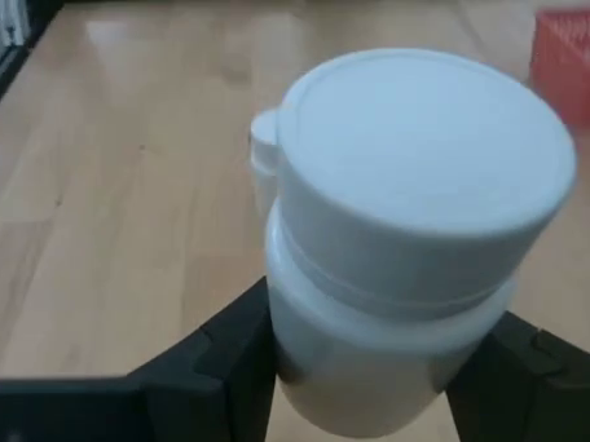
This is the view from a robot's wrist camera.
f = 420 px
Compared to 2.9 inches, is the white cap at <426, 173> wider? -> Nope.
Estimate the camera's range to the white cap at <426, 173>. -> 2 inches.
